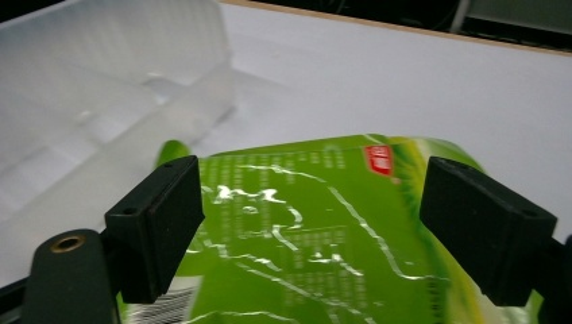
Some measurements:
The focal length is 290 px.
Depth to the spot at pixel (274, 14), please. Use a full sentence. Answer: The spot at pixel (274, 14) has a depth from the camera of 43.4 cm.
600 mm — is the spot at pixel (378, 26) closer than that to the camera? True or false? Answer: true
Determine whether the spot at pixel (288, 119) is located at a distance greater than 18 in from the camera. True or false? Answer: false
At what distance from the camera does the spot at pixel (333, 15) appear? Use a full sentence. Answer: Seen from the camera, the spot at pixel (333, 15) lies at a depth of 43.2 cm.
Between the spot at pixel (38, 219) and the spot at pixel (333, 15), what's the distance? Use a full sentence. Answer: Measured point to point, the spot at pixel (38, 219) and the spot at pixel (333, 15) are 42.3 cm apart.
